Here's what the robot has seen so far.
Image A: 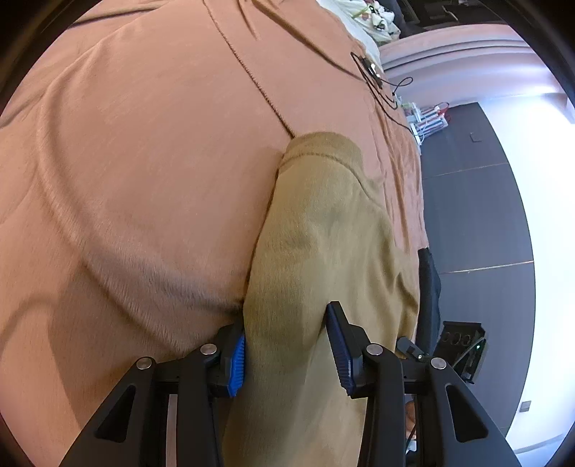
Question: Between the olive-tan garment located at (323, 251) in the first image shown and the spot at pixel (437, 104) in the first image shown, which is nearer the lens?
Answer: the olive-tan garment located at (323, 251) in the first image shown

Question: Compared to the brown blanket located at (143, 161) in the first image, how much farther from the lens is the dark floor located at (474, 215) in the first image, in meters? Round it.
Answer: 1.02 meters

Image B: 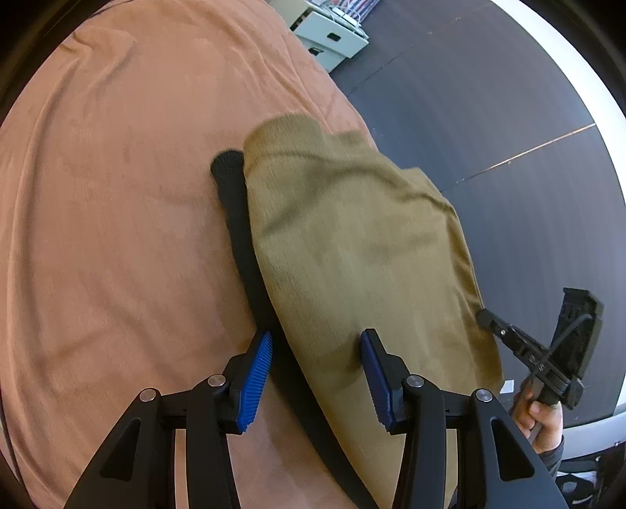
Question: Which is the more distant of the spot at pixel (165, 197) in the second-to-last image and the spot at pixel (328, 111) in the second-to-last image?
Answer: the spot at pixel (328, 111) in the second-to-last image

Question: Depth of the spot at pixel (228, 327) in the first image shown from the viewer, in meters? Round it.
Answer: 0.10 meters

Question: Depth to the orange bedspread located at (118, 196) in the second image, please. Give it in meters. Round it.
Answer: 0.11 meters

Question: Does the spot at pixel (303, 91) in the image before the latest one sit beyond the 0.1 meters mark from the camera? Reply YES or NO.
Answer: YES

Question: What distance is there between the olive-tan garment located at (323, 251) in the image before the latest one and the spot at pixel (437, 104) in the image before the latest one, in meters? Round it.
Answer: 1.87 meters

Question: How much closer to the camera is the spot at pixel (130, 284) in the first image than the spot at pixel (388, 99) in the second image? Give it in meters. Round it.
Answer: 0.85 meters

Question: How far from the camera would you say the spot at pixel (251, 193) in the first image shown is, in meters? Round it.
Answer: 0.13 meters

